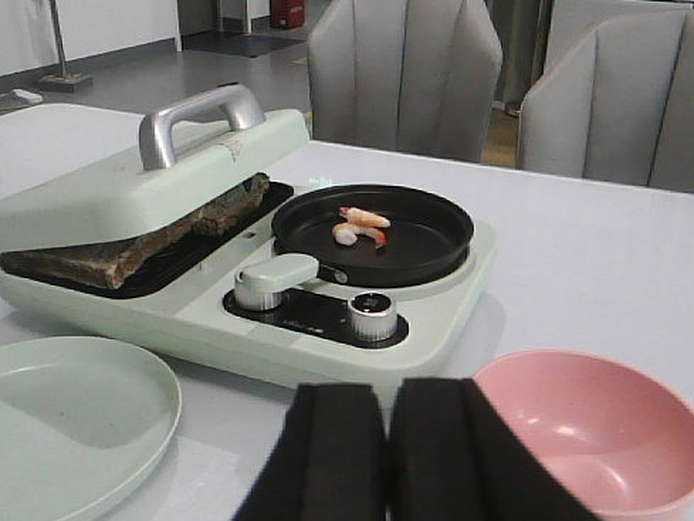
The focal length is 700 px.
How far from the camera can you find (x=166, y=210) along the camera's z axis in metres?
0.467

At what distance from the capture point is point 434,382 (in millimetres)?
112

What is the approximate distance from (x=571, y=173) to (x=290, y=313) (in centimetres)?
95.6

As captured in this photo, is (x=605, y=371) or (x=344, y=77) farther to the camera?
(x=344, y=77)

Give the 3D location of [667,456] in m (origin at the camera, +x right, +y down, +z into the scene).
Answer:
(0.182, 0.111, 0.396)

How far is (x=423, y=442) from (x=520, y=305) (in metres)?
0.527

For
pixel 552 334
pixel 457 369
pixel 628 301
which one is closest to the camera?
pixel 457 369

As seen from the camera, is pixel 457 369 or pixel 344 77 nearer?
pixel 457 369

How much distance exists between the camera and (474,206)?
0.801 metres

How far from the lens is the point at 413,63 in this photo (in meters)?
1.790

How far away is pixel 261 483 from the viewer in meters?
0.088

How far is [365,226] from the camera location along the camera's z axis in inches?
23.12

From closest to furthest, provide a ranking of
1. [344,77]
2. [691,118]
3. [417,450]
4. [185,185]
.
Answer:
[417,450], [185,185], [691,118], [344,77]

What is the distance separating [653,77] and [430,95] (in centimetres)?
65.0

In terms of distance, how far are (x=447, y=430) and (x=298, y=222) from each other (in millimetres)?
502

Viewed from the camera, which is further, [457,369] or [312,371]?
[457,369]

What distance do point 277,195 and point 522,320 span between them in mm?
254

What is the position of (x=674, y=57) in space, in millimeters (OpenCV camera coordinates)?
(588, -364, 1236)

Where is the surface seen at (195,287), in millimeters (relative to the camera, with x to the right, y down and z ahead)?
(-108, 19, 504)

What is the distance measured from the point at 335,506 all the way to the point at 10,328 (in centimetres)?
54.8

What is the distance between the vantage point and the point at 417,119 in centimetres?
183.0

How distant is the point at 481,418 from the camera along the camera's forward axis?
0.326ft

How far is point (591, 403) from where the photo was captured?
0.457 m
